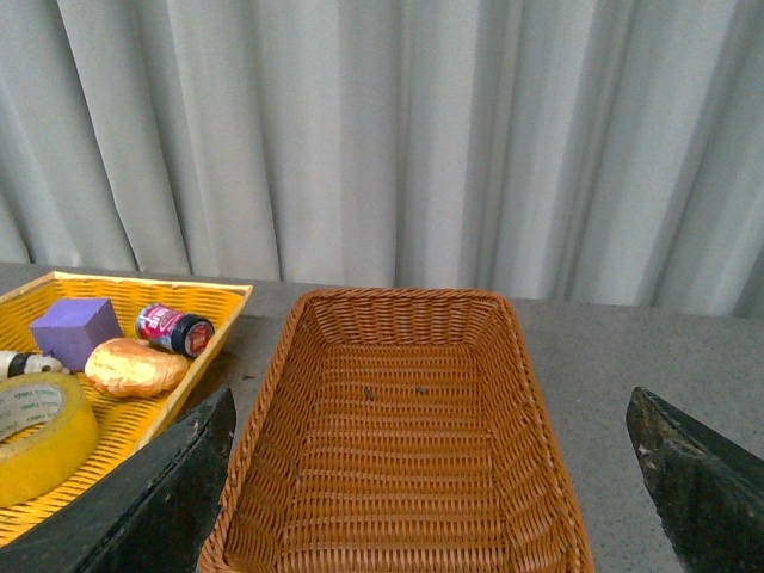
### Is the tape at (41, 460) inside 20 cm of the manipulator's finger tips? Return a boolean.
false

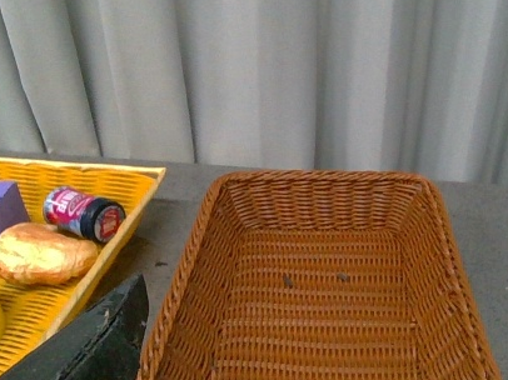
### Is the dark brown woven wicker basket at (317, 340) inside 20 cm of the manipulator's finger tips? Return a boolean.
false

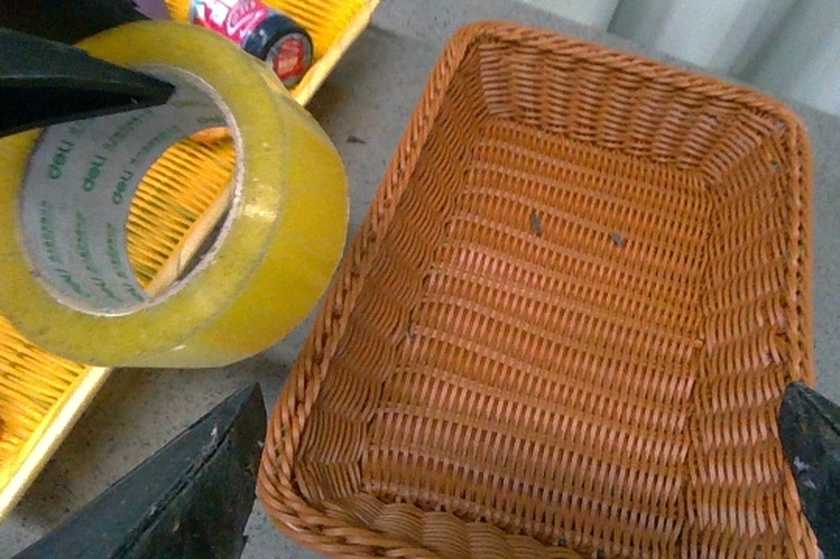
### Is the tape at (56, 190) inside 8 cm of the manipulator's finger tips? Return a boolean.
false

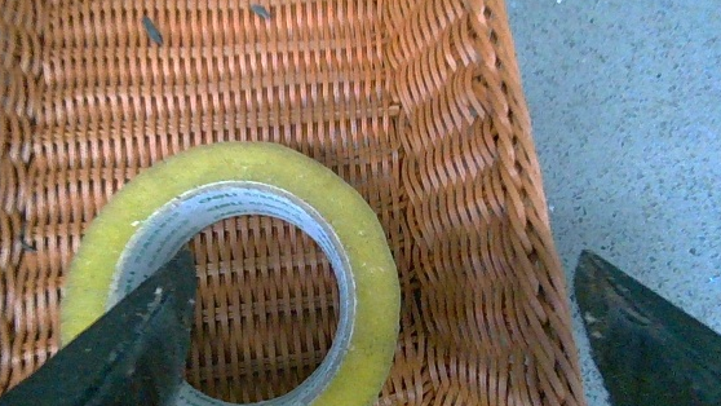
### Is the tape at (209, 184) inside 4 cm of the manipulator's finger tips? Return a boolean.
false

